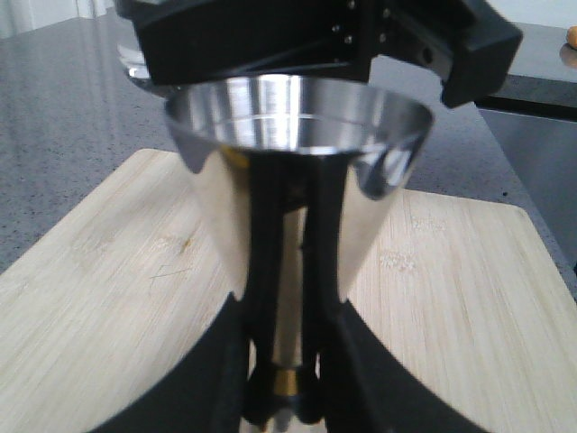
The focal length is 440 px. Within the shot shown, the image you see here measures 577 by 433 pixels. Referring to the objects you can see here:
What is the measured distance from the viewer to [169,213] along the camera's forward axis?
265mm

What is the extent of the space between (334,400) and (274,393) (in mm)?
16

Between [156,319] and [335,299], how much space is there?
0.131m

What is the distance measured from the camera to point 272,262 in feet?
0.245

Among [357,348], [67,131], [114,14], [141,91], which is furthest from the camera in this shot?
[114,14]

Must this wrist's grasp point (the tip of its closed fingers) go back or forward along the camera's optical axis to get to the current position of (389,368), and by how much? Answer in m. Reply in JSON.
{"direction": "back", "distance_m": 0.037}

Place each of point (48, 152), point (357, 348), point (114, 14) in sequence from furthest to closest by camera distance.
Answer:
1. point (114, 14)
2. point (48, 152)
3. point (357, 348)

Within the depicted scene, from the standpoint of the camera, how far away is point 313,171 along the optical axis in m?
0.061

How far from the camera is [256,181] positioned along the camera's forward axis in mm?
63

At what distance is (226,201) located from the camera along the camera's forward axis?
69 mm

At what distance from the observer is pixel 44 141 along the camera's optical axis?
14.46 inches

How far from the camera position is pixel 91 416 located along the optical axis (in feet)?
0.514

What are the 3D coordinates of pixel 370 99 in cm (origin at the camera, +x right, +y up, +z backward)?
(1.8, 2.2, -10.0)

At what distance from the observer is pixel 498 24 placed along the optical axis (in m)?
0.118

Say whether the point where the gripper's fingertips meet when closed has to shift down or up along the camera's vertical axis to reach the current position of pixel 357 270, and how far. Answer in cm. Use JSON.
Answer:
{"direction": "up", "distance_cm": 1.8}

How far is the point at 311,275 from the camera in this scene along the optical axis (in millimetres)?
77

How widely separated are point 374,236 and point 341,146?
0.029 metres

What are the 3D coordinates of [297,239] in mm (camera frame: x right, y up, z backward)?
(1, -6, -70)

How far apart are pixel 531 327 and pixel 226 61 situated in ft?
0.607

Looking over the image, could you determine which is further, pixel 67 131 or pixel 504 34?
pixel 67 131

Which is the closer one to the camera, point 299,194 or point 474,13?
point 299,194

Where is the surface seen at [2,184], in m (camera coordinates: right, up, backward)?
(-0.196, 0.010, -0.307)

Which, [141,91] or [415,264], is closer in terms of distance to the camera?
[415,264]

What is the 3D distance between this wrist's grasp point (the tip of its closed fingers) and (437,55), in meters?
0.085

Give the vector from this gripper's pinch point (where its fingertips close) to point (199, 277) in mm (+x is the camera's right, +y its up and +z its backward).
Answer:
(-44, -6, -104)

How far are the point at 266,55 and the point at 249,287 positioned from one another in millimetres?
91

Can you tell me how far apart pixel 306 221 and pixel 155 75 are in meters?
0.092
